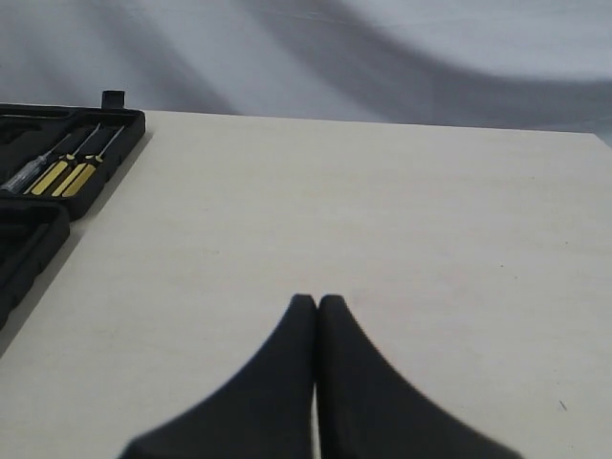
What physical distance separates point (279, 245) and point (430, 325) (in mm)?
150

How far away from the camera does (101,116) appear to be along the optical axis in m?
0.587

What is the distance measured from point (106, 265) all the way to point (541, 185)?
1.548 feet

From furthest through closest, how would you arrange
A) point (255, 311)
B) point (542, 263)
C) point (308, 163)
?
point (308, 163)
point (542, 263)
point (255, 311)

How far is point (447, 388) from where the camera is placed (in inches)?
12.36

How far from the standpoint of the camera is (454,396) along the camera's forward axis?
0.309 m

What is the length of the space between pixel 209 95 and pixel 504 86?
1.768 feet

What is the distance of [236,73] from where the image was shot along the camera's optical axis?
2.852ft

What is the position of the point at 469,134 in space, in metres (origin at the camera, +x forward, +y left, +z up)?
(0.659, -0.228, 0.106)

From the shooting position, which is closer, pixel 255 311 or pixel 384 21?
pixel 255 311

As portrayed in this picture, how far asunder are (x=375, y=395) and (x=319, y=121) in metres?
0.620

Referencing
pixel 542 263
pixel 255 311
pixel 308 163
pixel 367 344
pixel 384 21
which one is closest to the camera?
pixel 367 344

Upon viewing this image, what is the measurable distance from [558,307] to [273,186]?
293 millimetres

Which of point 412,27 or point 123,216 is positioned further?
point 412,27

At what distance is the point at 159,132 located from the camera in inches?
24.36

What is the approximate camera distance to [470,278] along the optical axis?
40.7 centimetres

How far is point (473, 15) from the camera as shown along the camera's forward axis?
0.797 meters

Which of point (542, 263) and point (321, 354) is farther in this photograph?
point (542, 263)

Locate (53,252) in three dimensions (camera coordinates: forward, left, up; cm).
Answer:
(39.5, 20.9, -3.5)

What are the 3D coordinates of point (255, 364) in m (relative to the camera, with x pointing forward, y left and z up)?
(0.081, 0.008, -0.027)

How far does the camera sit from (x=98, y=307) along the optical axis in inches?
14.18

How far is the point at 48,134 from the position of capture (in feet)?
1.756

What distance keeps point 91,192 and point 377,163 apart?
319 mm
